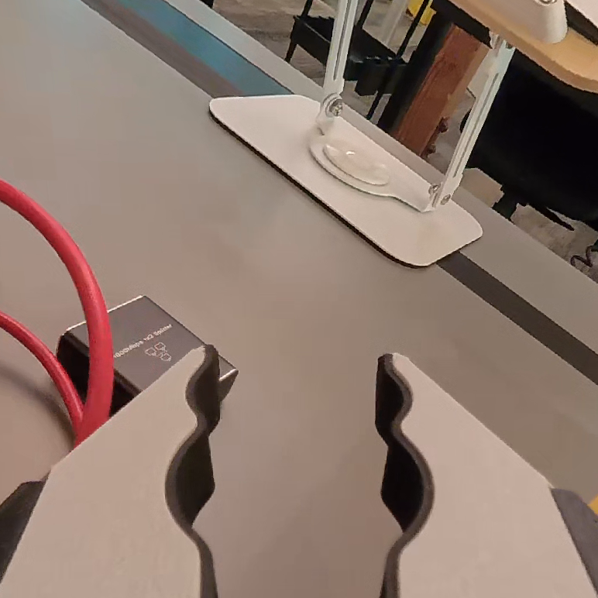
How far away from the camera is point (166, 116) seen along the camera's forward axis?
50.3 cm

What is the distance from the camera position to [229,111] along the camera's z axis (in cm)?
54.8

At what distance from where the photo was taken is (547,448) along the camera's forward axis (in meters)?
0.367

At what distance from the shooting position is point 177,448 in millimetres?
97

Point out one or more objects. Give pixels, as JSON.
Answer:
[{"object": "cord", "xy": [81, 271]}]

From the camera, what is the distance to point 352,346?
368 millimetres

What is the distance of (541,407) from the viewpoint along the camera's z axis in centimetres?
40.0
